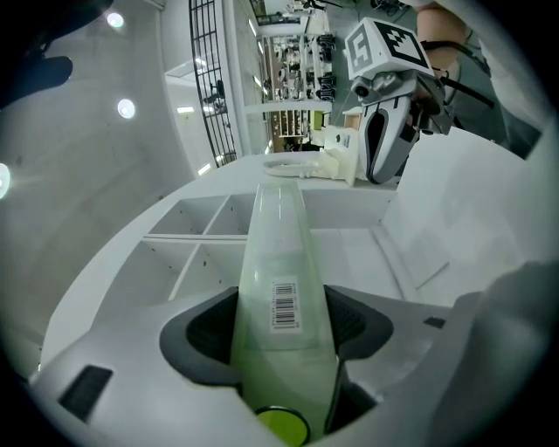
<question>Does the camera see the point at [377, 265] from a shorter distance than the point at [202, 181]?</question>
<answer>Yes</answer>
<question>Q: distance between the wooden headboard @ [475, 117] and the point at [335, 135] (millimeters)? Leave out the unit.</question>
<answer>No wooden headboard in this image</answer>
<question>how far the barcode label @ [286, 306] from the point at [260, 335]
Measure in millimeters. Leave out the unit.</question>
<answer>27</answer>
